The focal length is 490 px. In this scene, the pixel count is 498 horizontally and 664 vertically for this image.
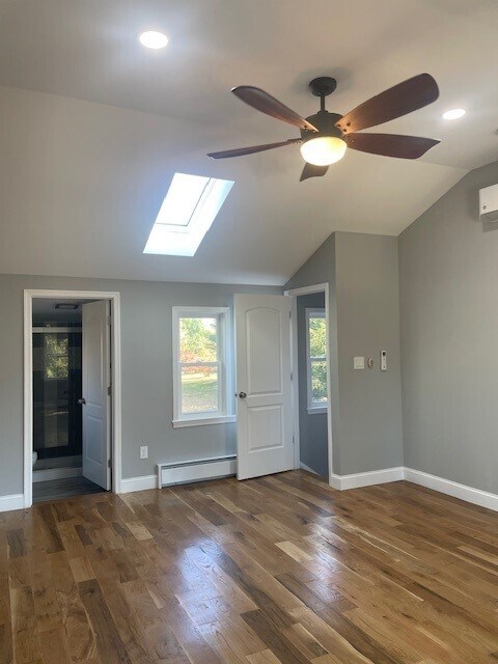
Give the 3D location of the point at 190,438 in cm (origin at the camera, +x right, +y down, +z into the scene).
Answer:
(-64, 117, 539)

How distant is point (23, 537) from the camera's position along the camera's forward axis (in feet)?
12.7

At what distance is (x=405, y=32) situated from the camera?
2.36m

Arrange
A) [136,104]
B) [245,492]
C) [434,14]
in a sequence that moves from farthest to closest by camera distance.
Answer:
[245,492], [136,104], [434,14]

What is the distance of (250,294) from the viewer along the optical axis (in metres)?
5.75

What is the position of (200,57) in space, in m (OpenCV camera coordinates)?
(-0.25, -1.41, 2.51)

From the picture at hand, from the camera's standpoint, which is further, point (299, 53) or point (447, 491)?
point (447, 491)

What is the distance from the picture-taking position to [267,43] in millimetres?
2408

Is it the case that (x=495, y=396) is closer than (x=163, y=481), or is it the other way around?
(x=495, y=396)

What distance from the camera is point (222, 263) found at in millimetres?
5223

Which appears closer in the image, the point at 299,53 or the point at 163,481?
the point at 299,53

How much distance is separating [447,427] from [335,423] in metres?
1.06

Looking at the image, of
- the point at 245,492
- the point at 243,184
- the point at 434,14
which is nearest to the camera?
the point at 434,14

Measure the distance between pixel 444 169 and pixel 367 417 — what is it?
2498 mm

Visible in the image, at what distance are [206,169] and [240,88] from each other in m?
1.93

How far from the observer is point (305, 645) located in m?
2.41

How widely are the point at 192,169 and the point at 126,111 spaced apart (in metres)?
0.77

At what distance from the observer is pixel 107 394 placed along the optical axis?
16.8 ft

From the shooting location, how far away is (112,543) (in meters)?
3.73

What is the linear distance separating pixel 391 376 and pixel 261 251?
191 centimetres

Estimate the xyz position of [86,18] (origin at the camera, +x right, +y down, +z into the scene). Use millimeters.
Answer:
(-721, -1393, 2178)

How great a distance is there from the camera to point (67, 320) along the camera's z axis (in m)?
6.56

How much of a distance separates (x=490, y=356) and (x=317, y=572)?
2406 millimetres
